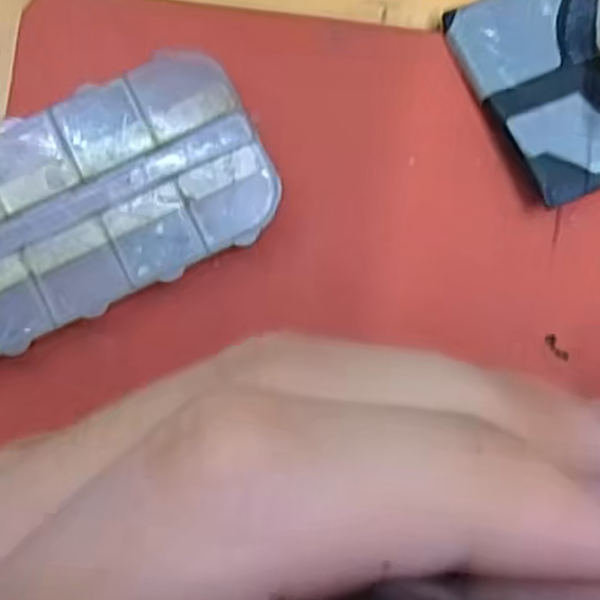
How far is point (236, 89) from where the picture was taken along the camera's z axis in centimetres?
20.5

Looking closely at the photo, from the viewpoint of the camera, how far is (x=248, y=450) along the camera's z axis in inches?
2.77

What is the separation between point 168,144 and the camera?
20.0 centimetres

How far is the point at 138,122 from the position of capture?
200 millimetres

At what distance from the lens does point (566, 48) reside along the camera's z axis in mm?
217

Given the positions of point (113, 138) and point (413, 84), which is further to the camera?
point (413, 84)

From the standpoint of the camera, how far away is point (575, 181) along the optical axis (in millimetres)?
209

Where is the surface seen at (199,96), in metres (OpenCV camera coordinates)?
(-0.025, -0.050, 0.201)

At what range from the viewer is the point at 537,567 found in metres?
0.081

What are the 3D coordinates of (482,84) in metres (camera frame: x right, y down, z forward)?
(0.046, -0.055, 0.213)

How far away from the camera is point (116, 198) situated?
0.199 meters

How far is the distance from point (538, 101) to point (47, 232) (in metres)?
0.127

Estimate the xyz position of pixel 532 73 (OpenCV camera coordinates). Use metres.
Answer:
(0.059, -0.058, 0.215)

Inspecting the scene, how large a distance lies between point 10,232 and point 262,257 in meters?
0.062

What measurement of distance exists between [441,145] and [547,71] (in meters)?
0.032

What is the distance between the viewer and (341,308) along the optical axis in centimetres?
21.5

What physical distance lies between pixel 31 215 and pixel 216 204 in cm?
4.5

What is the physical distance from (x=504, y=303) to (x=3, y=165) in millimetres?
130

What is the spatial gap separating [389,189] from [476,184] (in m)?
0.023
